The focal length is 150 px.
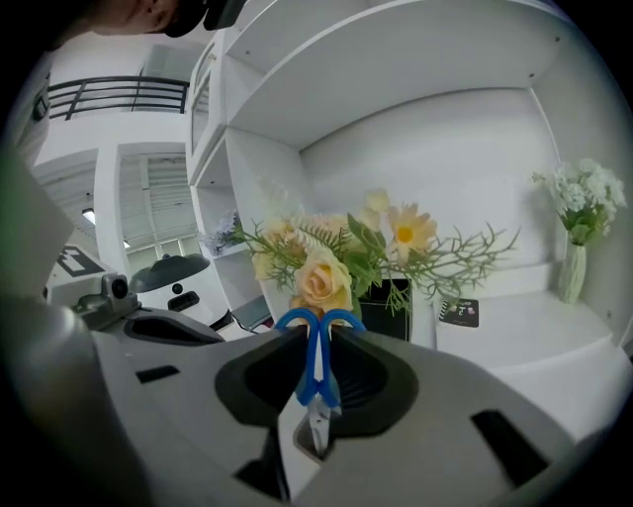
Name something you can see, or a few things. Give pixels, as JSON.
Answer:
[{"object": "white vase", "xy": [574, 267]}, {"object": "small card", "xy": [459, 312]}]

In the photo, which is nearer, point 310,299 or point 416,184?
point 310,299

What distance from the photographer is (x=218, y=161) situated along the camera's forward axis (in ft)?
1.017

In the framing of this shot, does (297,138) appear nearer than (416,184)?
No

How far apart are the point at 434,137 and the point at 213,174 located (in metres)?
0.586

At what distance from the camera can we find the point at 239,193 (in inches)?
10.06

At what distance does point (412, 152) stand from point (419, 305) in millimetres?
373

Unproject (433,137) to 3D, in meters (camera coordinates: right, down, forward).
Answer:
(0.258, -0.260, 0.233)

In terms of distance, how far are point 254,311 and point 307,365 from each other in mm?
335

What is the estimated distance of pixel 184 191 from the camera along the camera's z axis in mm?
2561

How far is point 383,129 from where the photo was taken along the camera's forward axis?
0.940ft

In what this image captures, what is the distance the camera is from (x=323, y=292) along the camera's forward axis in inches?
4.26

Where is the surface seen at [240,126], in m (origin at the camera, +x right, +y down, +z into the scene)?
(-0.163, -0.268, 0.238)

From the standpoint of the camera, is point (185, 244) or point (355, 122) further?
point (185, 244)

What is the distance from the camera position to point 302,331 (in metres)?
0.098

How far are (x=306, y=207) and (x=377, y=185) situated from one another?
0.199 meters

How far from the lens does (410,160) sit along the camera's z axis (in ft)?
0.919

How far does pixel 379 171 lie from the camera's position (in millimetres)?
328
